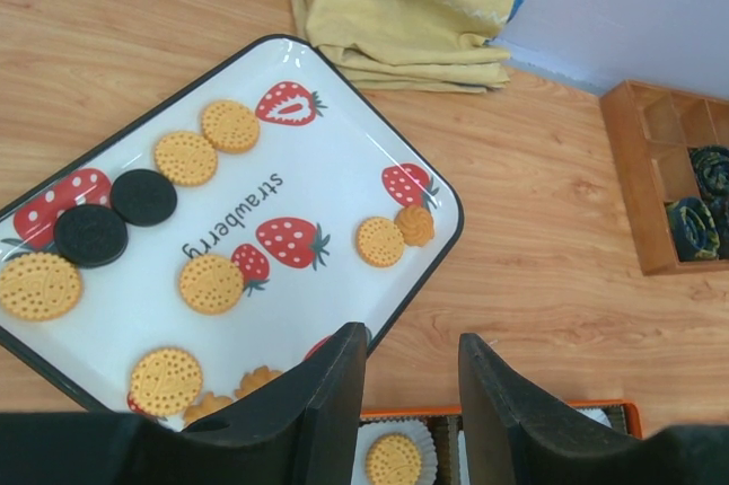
Which side of the photo is the black cookie at (141, 191) on, left or right?
left
Does dragging the black cookie at (141, 191) rightward take it away from the middle of the image?
no
